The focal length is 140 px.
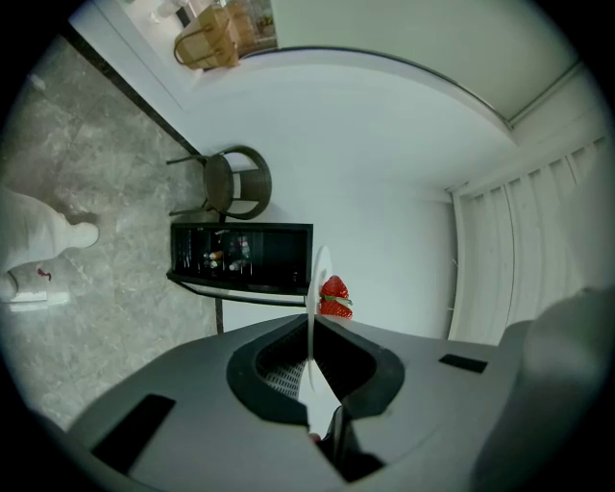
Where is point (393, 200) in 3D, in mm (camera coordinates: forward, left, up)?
(1340, -878, 466)

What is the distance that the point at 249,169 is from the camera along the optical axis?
3.639 ft

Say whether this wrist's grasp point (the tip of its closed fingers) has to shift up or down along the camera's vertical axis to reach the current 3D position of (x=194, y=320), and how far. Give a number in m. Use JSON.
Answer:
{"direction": "down", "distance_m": 0.637}

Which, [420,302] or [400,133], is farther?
[420,302]

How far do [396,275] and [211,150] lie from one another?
202.1cm

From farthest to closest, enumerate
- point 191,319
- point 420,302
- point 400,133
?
point 420,302
point 191,319
point 400,133

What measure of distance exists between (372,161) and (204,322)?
2159mm

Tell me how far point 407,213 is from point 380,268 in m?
0.656

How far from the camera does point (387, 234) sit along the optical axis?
133.7 cm

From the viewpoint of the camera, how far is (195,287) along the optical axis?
1065 millimetres

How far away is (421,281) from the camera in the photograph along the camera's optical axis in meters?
1.298

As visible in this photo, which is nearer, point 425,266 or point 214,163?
point 214,163

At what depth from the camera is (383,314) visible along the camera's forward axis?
4.273 feet

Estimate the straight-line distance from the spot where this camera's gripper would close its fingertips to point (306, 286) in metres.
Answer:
0.699

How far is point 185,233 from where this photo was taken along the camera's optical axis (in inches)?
37.44

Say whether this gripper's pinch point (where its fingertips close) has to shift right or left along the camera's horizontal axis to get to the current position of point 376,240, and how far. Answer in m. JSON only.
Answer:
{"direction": "right", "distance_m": 0.653}

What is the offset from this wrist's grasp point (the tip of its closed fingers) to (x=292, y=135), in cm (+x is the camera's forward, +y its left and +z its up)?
(74.0, 11.7, 80.2)

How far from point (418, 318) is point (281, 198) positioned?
76.92 inches

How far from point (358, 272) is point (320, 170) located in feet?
3.377

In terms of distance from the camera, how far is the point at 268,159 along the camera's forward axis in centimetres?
111.3

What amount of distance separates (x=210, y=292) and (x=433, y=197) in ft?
8.128

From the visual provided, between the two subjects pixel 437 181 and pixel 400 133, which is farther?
pixel 437 181

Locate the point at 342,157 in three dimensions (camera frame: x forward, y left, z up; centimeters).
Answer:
(105.0, -27.5, 71.3)

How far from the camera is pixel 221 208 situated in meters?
0.956

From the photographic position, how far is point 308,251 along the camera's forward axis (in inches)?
31.57

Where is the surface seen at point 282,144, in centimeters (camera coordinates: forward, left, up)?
(93.5, 19.5, 74.4)

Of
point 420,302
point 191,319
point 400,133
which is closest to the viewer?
point 400,133
